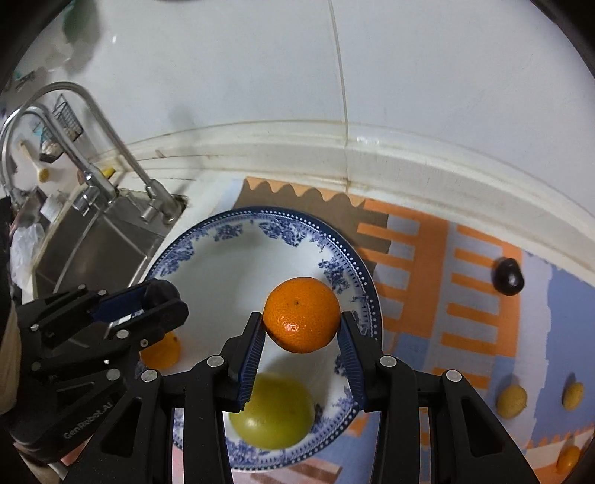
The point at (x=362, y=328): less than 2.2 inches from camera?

No

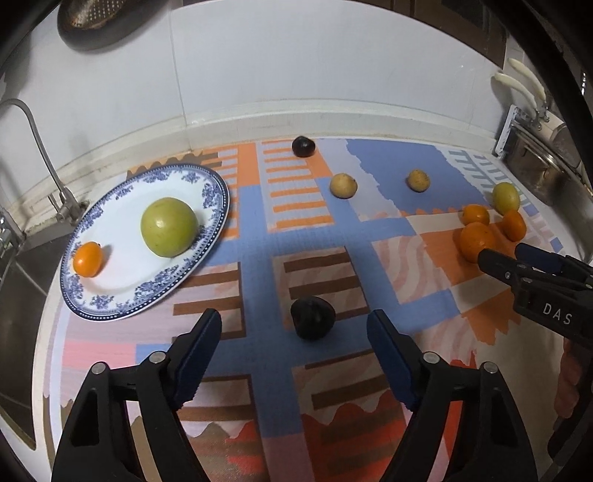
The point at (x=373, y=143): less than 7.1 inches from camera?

No

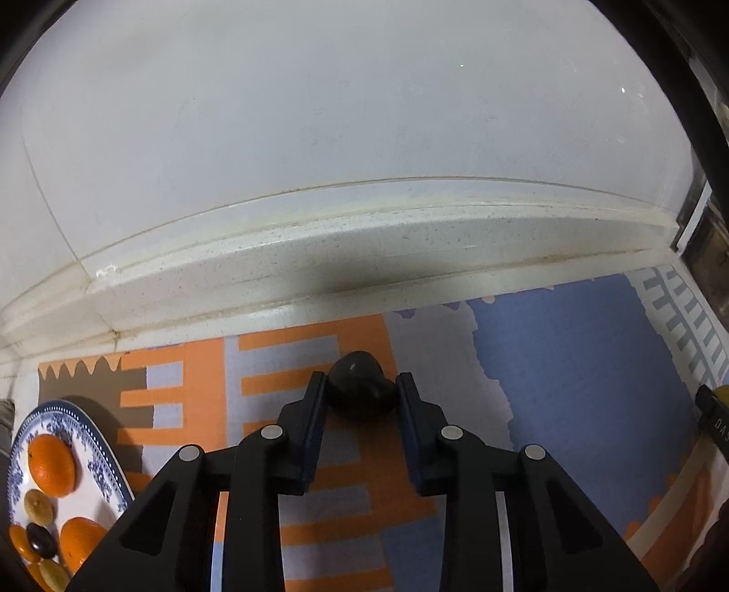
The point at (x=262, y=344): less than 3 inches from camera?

No

